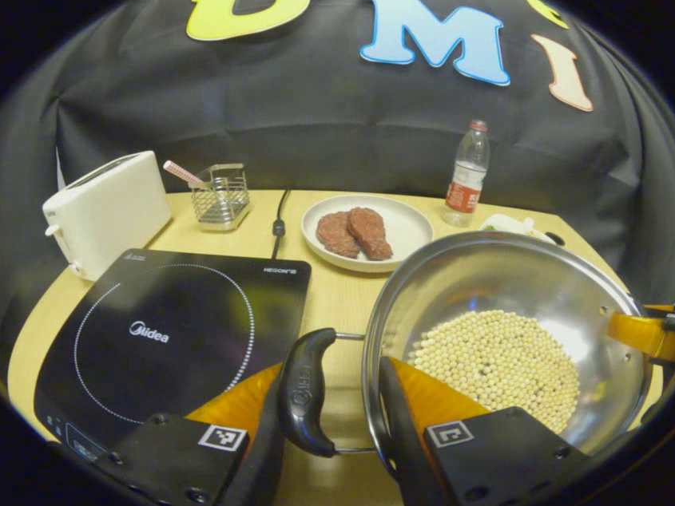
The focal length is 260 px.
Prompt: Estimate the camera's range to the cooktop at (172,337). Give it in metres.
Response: I'd say 0.18 m.

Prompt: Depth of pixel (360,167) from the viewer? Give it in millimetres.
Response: 553 mm.

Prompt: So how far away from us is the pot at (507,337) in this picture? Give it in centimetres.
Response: It's about 20 cm away.

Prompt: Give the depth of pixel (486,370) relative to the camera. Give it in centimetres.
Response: 17 cm or so.

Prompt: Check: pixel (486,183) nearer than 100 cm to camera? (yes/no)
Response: Yes.

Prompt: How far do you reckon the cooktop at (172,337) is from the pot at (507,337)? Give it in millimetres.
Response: 321 mm or so.

